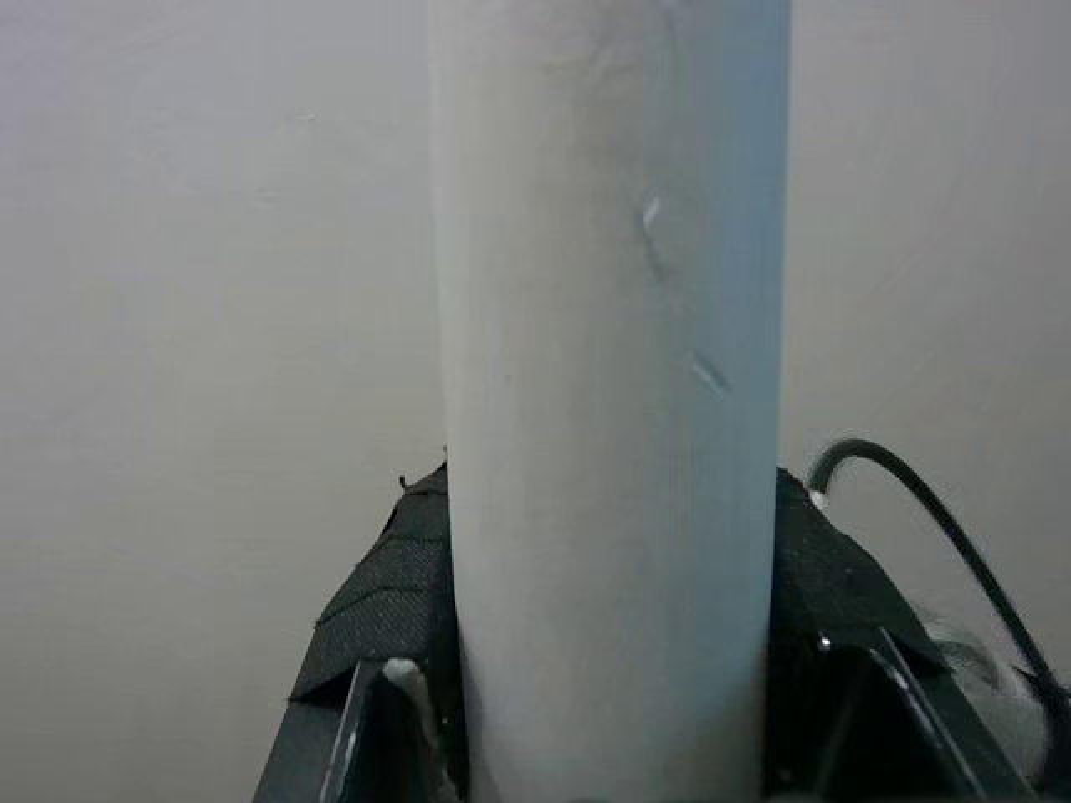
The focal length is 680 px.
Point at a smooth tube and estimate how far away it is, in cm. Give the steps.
Position in the image: (608, 132)
Endpoints: (447, 401), (777, 401)
Size in the image = 777 - 447 = 330 px
Physical size ≈ 3.0 cm
Distance = focal length · physical size / size in the image = 680 · 3.0 / 330 = 6.2 cm
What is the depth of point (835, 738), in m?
0.06
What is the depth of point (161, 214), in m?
0.29
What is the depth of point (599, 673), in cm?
6.1
